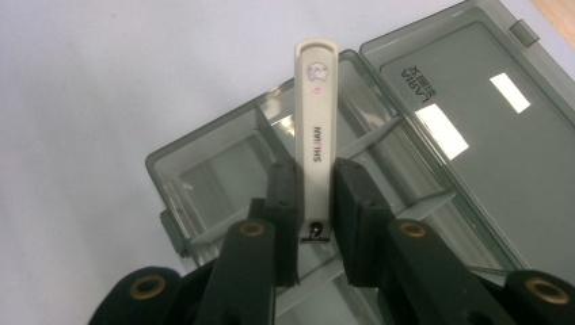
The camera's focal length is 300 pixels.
**Question:** Determine whether the point at (441,145) or the point at (331,175) is closer to the camera. Use a full sentence.
**Answer:** Weighing the point at (441,145) against the point at (331,175) for camera distance, the nearer is the point at (331,175).

**Question:** Depth-wise, the point at (459,16) or the point at (311,256): which comes first? Use a full sentence.
**Answer:** Of the point at (459,16) and the point at (311,256), the lower depth value goes to the point at (311,256).

**Question:** Judging from the image, how far is the point at (311,256) from the point at (441,145)? Use a full sentence.
**Answer:** As the crow flies, the point at (311,256) to the point at (441,145) is 11.2 cm.

**Question:** What distance is there between the point at (331,175) and the point at (547,192)? Use a full sentence.
**Answer:** The estimated distance from the point at (547,192) to the point at (331,175) is 18.8 cm.

